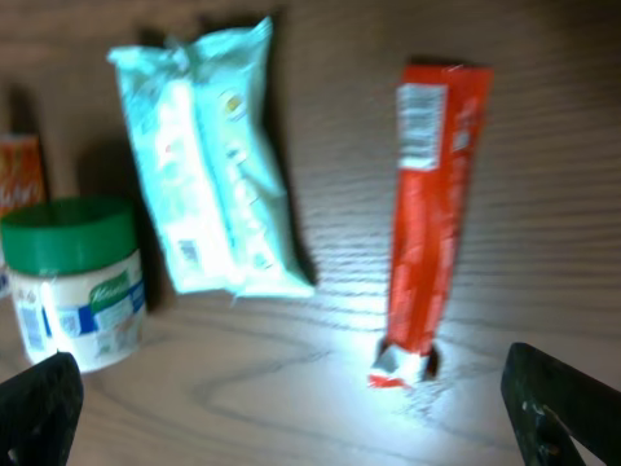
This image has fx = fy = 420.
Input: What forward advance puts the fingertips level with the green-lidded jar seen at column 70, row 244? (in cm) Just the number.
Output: 10.6
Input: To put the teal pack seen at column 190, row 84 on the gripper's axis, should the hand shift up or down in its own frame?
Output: up
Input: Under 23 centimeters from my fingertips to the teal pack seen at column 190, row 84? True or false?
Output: true
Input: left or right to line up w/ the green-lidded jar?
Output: left
